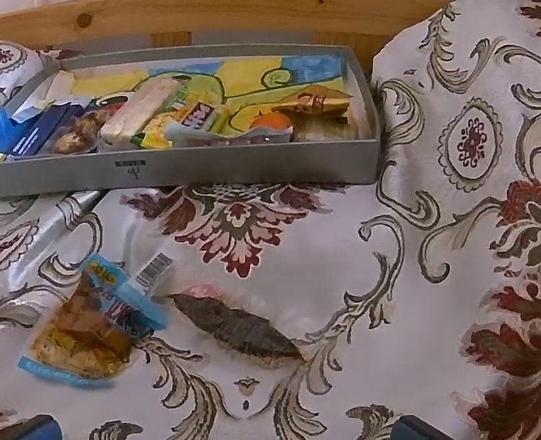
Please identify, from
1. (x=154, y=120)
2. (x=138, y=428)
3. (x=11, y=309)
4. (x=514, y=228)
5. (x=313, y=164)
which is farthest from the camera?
(x=154, y=120)

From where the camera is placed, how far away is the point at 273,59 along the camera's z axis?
56.9cm

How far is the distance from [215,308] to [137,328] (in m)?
0.05

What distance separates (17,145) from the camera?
0.43 m

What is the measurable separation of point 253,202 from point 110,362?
0.469ft

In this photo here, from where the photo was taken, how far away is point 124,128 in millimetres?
407

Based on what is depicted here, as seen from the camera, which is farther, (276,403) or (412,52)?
(412,52)

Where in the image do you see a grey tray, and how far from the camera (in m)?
(166, 168), 0.371 m

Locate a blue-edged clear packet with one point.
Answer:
(91, 328)

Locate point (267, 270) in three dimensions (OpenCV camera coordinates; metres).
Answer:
(-0.002, 0.031, 0.316)

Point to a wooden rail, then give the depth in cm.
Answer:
(288,9), 56.0 cm

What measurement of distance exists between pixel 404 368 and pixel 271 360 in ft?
0.25

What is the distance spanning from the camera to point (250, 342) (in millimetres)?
284

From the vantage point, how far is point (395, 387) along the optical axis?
24.4 centimetres

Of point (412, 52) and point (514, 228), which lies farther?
point (412, 52)

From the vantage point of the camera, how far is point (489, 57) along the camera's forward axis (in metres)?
0.36

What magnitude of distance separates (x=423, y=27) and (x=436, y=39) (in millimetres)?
27

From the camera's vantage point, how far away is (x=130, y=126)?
40.7 cm

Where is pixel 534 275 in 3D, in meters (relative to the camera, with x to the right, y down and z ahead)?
(0.138, 0.024, 0.239)

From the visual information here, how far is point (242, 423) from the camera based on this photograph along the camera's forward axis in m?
0.24
